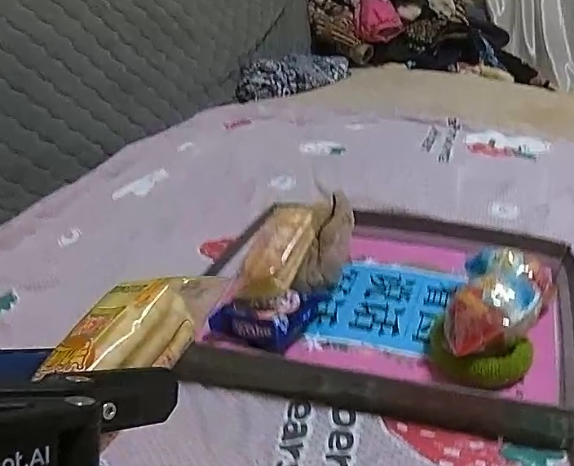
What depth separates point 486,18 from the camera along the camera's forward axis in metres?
2.203

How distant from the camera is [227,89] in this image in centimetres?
131.3

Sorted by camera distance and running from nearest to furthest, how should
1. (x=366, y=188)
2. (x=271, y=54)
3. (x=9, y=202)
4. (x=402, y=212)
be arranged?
(x=402, y=212), (x=366, y=188), (x=9, y=202), (x=271, y=54)

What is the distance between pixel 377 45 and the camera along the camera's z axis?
1.752 m

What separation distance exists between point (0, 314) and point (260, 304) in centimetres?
27.7

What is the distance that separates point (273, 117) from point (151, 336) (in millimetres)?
848

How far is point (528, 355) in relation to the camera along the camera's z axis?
0.997 feet

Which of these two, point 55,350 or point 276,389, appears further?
point 276,389

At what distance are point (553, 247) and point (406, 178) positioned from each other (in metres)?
0.236

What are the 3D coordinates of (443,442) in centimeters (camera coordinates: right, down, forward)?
(9.4, 12.4, 27.1)

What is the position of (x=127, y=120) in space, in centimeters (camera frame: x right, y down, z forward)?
(-33.1, -25.2, 100.2)

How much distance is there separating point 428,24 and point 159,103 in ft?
3.909

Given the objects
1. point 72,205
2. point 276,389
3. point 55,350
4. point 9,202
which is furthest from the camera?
point 9,202

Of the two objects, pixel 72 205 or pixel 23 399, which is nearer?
pixel 23 399

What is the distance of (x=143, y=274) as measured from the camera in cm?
48.9

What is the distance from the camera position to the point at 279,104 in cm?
112.6

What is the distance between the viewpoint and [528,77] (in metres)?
1.952

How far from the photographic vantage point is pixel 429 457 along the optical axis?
262 millimetres

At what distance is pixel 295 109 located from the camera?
3.378 feet

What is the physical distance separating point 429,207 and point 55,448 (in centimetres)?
50.9

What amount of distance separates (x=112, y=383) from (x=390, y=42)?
6.084 ft

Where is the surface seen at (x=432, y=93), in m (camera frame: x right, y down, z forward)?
(0.360, -0.386, 1.256)

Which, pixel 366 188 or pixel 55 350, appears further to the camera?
pixel 366 188
